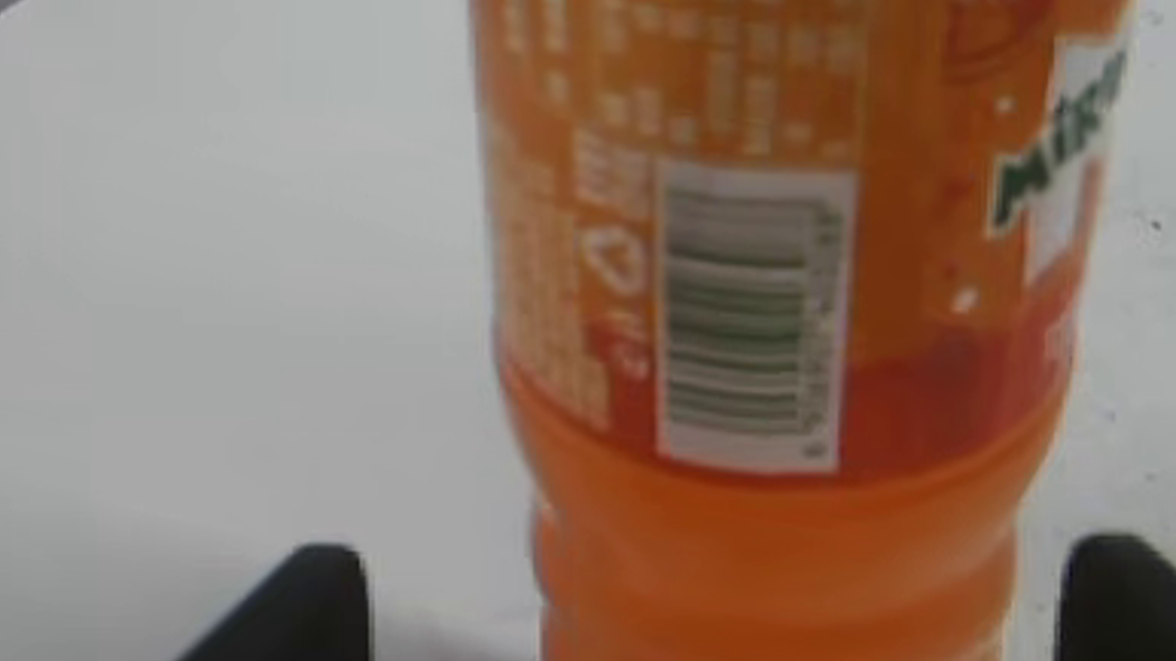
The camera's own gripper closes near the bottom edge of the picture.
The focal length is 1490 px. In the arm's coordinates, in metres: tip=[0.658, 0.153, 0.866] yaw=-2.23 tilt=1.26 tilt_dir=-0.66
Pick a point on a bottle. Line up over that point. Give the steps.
Bottle: pixel (714, 312)
Where the gripper would land: below the image
Gap right in the image ~ 0.000 m
Gap up in the image ~ 0.015 m
Image right, in the arm's axes = (cos(yaw), sin(yaw)) = (cos(-2.23), sin(-2.23)) = (-0.612, -0.790)
Image up, in the arm's axes = (-sin(yaw), cos(yaw)) = (0.790, -0.612)
Move = gap right * image right + gap up * image up = 0.000 * (-0.612, -0.790) + 0.015 * (0.790, -0.612) = (0.012, -0.009) m
New position = tip + move = (0.658, 0.153) + (0.012, -0.009) = (0.670, 0.144) m
Length of the move = sqrt(0.012**2 + (-0.009)**2) = 0.015 m
Already lined up (within 0.02 m)? 0.015 < 0.02, so yes
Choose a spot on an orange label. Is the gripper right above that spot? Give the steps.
Orange label: pixel (793, 175)
Where the gripper would land: below the image
Gap right in the image ~ 0.006 m
Gap up in the image ~ 0.016 m
Image right, in the arm's axes = (cos(yaw), sin(yaw)) = (cos(-2.23), sin(-2.23)) = (-0.612, -0.790)
Image up, in the arm's axes = (-sin(yaw), cos(yaw)) = (0.790, -0.612)
Move = gap right * image right + gap up * image up = 0.006 * (-0.612, -0.790) + 0.016 * (0.790, -0.612) = (0.009, -0.015) m
New position = tip + move = (0.658, 0.153) + (0.009, -0.015) = (0.667, 0.138) m
Length of the move = sqrt(0.009**2 + (-0.015)**2) = 0.017 m
Lined up (within 0.02 m)? 0.017 < 0.02, so yes
